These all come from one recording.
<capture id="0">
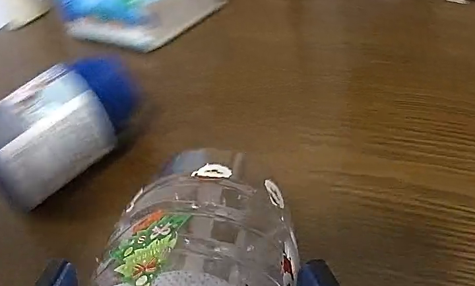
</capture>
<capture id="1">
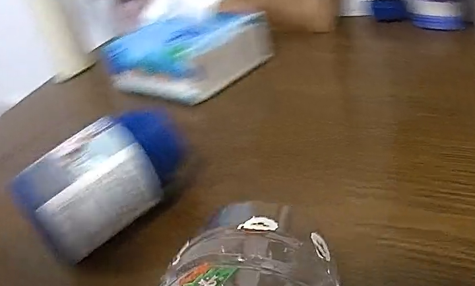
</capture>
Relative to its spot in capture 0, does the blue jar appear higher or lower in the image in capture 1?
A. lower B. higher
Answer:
A.
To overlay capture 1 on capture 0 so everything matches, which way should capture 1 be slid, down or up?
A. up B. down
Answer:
A.
